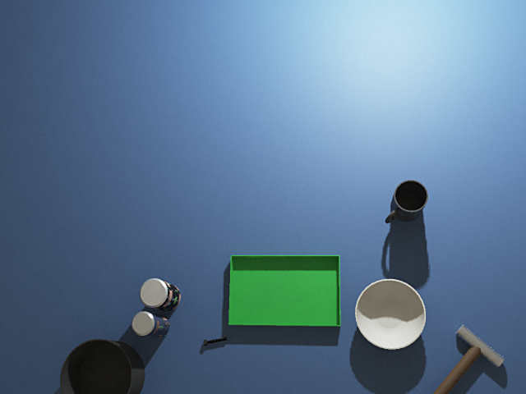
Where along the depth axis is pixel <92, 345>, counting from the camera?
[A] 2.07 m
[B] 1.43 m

[B] 1.43 m

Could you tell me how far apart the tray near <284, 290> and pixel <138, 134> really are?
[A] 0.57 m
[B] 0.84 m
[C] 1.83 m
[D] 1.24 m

[A] 0.57 m

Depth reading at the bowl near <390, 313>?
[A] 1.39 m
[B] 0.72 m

[A] 1.39 m

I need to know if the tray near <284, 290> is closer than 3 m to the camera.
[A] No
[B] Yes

[B] Yes

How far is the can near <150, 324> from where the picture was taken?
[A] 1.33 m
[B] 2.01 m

[A] 1.33 m

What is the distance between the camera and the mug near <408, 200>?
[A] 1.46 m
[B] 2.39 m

[A] 1.46 m

